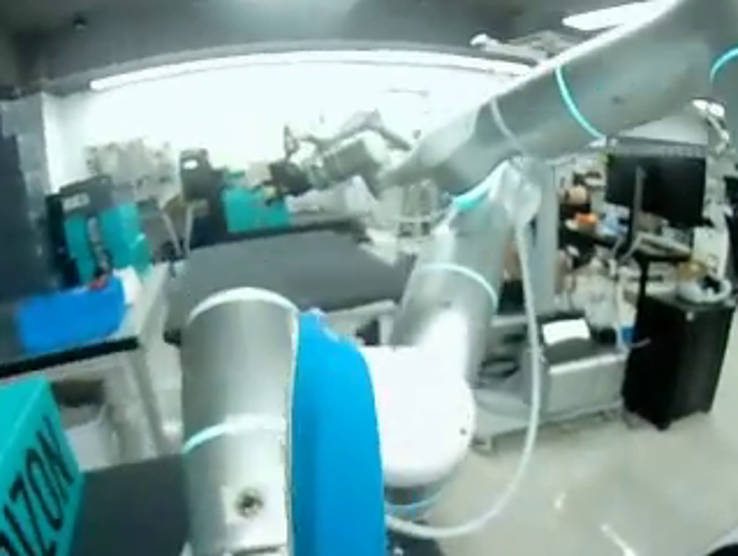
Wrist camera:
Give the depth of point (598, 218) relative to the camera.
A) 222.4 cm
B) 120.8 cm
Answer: A)
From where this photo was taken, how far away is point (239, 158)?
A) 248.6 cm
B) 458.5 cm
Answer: B)
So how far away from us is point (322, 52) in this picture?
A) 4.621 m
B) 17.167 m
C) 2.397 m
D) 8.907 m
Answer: A)
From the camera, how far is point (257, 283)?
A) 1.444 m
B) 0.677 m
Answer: A)
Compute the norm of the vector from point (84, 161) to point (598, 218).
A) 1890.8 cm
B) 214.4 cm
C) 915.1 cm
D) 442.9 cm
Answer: D)
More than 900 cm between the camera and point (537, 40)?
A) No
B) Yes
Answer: A)
